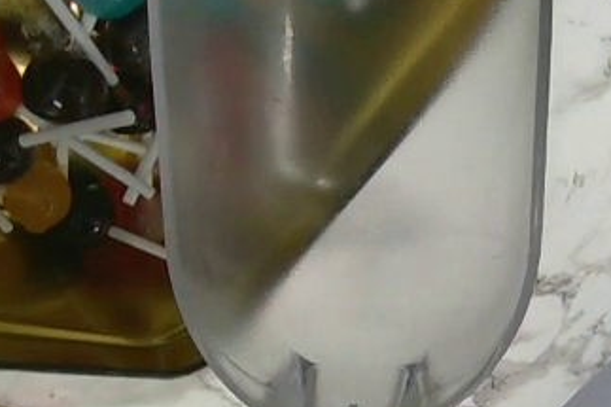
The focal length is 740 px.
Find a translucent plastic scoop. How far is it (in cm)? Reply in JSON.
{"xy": [350, 4], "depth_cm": 10.3}
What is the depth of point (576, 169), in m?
0.314
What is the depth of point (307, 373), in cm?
11.8
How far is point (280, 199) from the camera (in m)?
0.111
